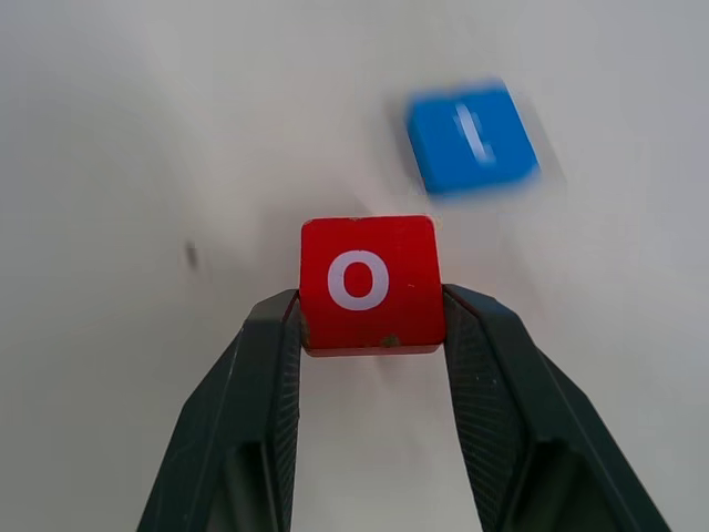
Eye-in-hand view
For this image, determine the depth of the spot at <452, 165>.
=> Its depth is about 133 mm.
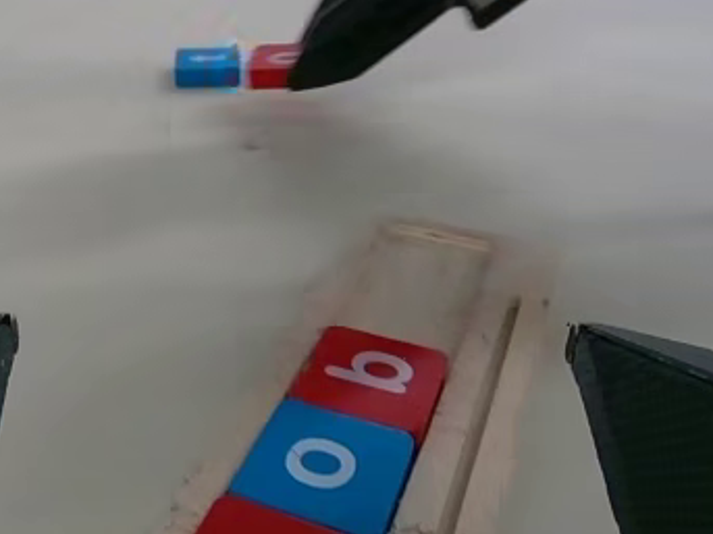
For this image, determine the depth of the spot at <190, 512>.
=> Its depth is about 149 mm.
